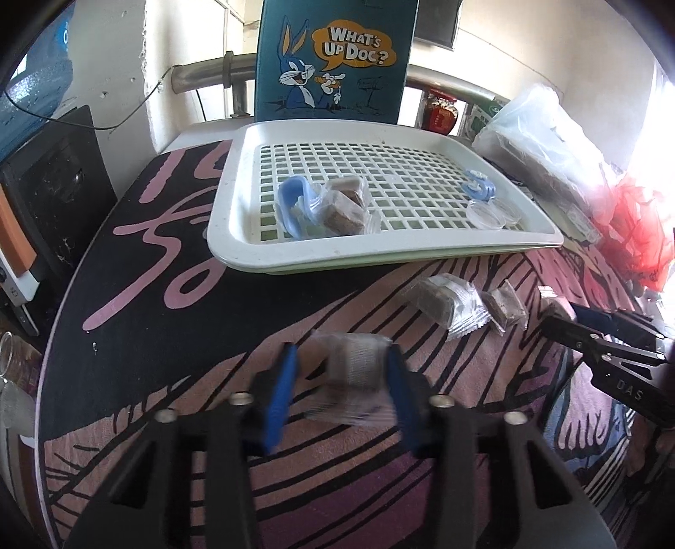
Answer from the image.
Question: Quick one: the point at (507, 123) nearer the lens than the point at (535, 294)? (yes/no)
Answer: No.

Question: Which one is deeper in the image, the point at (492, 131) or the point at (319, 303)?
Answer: The point at (492, 131).

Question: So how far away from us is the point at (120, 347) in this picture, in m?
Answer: 0.111 meters.

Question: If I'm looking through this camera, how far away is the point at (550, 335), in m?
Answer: 0.141 meters.

